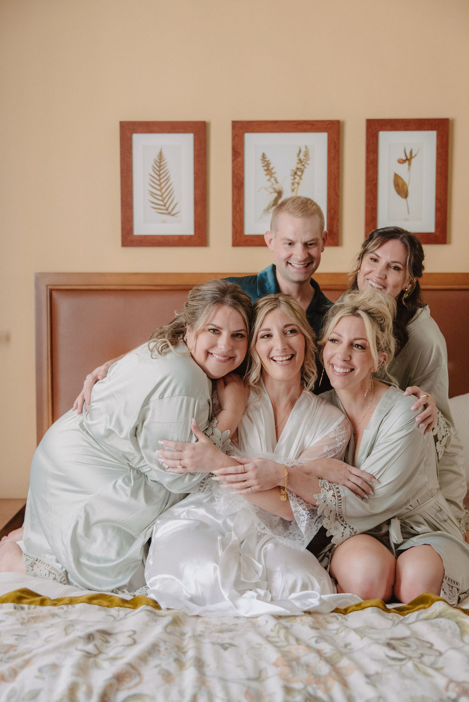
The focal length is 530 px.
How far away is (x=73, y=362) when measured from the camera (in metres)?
2.75

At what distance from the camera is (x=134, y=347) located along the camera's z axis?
9.16 feet

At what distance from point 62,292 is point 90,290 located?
5.7 inches

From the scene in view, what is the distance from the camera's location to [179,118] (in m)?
2.73

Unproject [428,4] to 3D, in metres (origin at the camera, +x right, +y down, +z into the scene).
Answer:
(0.98, -1.74, 2.68)

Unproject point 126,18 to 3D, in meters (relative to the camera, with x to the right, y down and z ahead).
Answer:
(-0.54, -1.67, 2.69)

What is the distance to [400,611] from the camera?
4.73 feet

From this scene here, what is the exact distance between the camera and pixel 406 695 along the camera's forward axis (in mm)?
1081

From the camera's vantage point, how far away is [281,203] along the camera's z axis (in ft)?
7.38

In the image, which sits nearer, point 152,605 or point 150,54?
point 152,605

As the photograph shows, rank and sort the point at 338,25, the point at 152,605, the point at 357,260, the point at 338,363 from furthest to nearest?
the point at 338,25 → the point at 357,260 → the point at 338,363 → the point at 152,605

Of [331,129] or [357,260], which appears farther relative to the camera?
[331,129]

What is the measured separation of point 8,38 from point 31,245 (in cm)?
105

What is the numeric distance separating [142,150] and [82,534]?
1.91 meters

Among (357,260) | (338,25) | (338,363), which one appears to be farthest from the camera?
(338,25)

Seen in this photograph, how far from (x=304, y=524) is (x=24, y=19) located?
9.08 ft

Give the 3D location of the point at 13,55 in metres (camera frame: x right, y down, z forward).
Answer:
(-1.13, -1.51, 2.73)

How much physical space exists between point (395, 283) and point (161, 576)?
1.36 meters

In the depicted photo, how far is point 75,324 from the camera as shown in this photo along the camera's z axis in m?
2.74

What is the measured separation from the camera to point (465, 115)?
272 centimetres

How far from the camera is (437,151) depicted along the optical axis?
8.93 ft

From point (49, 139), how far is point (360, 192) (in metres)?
1.63

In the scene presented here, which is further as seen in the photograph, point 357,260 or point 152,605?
point 357,260
